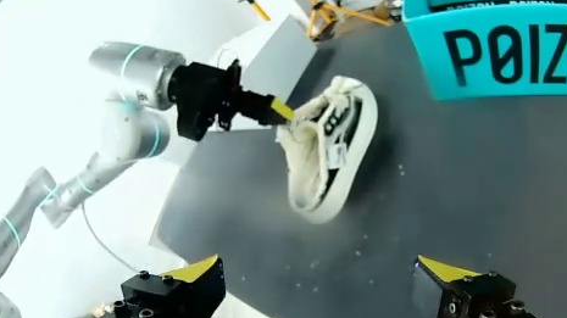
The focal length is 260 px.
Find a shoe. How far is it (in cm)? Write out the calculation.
Pixel: (328, 135)
Endpoints: (279, 127), (359, 162)
Apparent size = √((359 − 279)² + (162 − 127)²) = 87 px
Physical size ≈ 13.1 cm
Distance from the camera = focal length × physical size / apparent size = 260 × 13.1 / 87 = 39.1 cm
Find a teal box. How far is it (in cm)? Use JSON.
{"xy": [505, 20], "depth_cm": 20.7}
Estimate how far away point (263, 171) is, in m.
0.53
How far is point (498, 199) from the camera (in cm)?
25.8
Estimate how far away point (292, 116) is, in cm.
36.3
